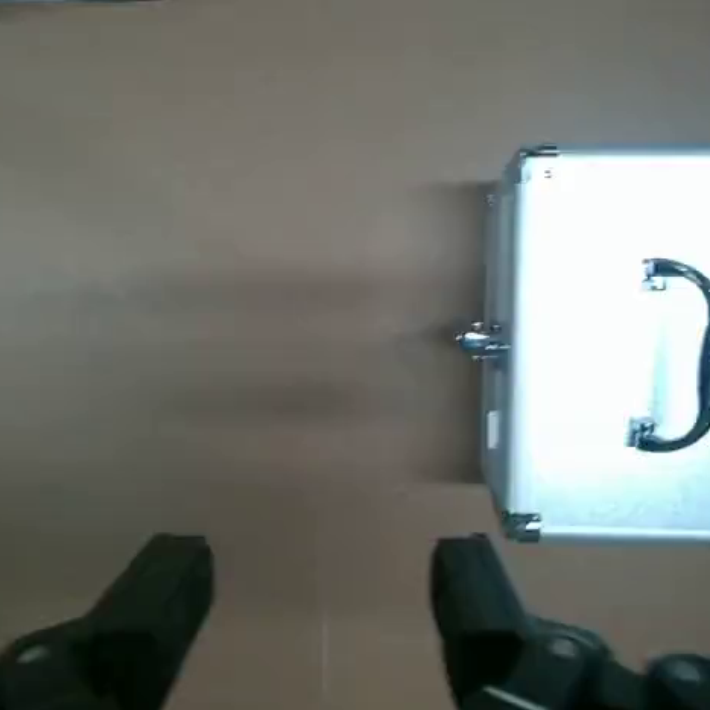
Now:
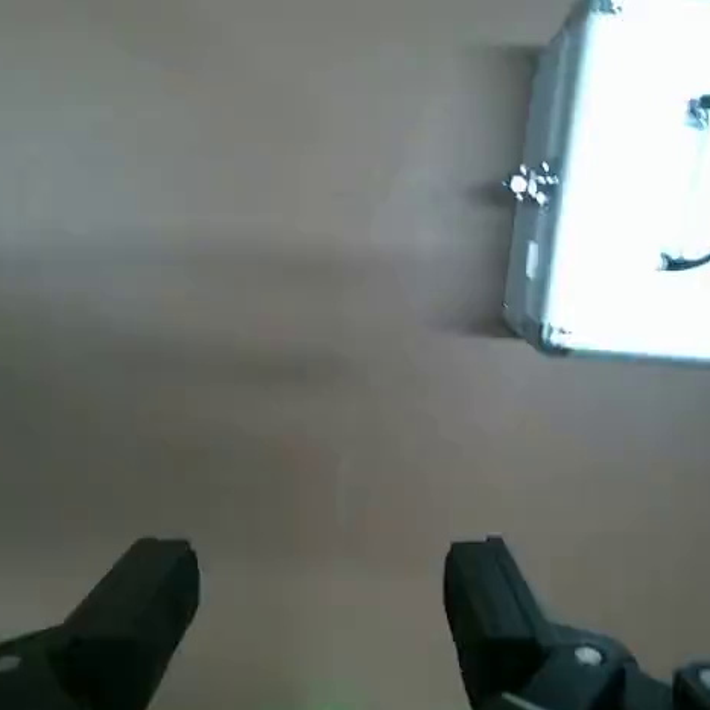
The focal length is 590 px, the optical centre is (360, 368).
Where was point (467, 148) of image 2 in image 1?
[421, 291]
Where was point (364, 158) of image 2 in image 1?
[312, 307]
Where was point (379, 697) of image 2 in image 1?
out of view
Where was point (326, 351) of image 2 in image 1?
[287, 509]
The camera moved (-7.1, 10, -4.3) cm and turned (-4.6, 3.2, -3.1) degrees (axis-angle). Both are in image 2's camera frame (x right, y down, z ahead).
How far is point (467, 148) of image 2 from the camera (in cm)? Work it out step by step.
Match in image 1: (421, 291)
Lens distortion: small
Without the rotation = (421, 291) rotated by (4.6, -3.2, 3.1) degrees = (394, 245)
Parallax in y = 245 - 148 = 97 px
Pixels from centre = 245 - 368 = -123 px
Depth = (focal length · move down - pixels from centre · move ahead) / parallax = (590 · 10 - (-123) · (-4.3)) / 97 = (5900 - 528.9) / 97 = 5371.1 / 97 = 55.4 cm
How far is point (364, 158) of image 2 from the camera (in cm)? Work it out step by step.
Match in image 1: (312, 307)
Lens distortion: small
Without the rotation = (312, 307) rotated by (4.6, -3.2, 3.1) degrees = (283, 255)
Parallax in y = 255 - 158 = 97 px
Pixels from centre = 255 - 368 = -113 px
Depth = (focal length · move down - pixels from centre · move ahead) / parallax = (590 · 10 - (-113) · (-4.3)) / 97 = (5900 - 485.9) / 97 = 5414.1 / 97 = 55.8 cm
